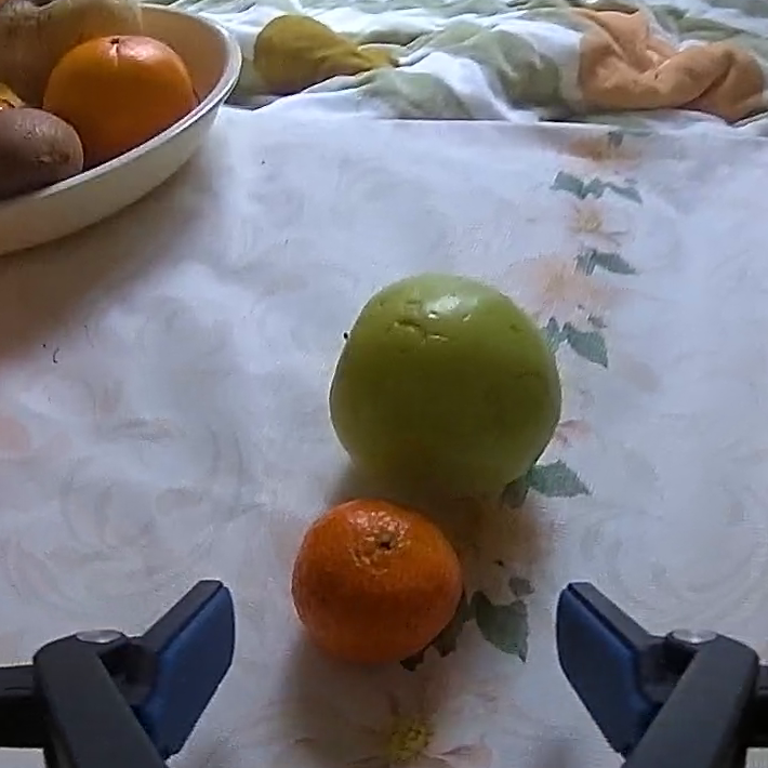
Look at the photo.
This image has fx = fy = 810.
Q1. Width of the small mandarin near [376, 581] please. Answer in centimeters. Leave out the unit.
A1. 3.6

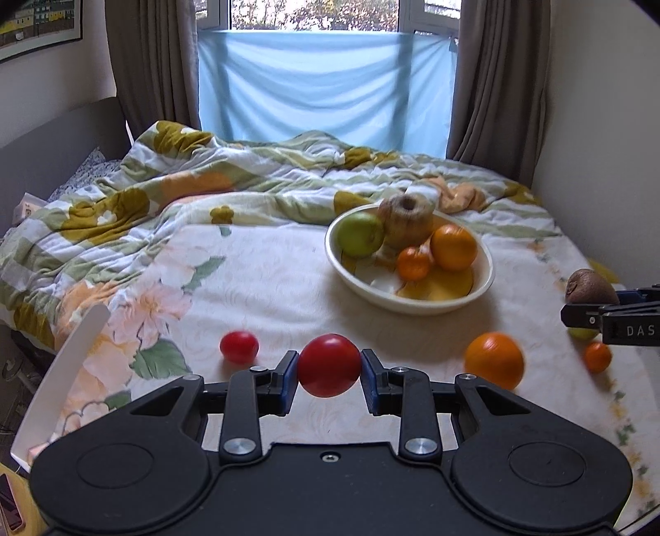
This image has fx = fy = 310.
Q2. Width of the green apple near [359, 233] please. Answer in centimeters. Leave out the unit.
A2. 5.8

